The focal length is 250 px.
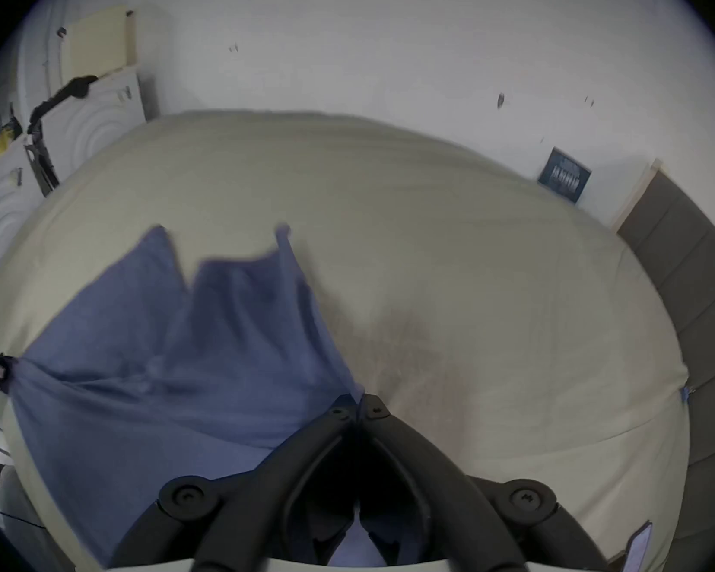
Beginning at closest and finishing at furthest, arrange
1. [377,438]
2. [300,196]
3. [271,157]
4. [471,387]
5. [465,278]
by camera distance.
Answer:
1. [377,438]
2. [471,387]
3. [465,278]
4. [300,196]
5. [271,157]

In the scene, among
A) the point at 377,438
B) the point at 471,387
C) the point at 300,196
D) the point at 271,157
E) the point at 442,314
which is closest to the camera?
the point at 377,438

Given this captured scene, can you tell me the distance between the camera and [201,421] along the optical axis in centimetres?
15.0

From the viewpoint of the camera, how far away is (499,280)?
0.887 feet

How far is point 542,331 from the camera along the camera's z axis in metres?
0.230

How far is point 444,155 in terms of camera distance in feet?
1.656

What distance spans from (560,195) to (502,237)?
61.7 centimetres

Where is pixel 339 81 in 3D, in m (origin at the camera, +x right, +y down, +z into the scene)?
(-0.062, -0.680, 0.629)

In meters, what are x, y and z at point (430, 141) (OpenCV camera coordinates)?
(0.193, -0.392, 0.570)

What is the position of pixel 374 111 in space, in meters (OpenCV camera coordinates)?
(0.053, -0.580, 0.682)

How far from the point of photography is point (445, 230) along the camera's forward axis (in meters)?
0.314

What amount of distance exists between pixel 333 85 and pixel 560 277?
844mm

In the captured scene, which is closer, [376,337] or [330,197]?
[376,337]

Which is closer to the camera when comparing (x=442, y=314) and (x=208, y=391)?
(x=208, y=391)

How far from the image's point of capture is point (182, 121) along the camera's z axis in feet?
2.084

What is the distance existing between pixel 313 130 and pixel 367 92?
1.012 ft

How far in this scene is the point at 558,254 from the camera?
0.328 metres

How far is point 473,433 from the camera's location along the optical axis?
0.544ft

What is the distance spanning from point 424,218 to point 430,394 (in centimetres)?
23.4

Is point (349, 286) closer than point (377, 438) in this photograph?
No

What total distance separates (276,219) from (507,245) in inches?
12.78

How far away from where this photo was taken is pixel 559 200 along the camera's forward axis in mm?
496

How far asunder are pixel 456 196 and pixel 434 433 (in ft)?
1.184
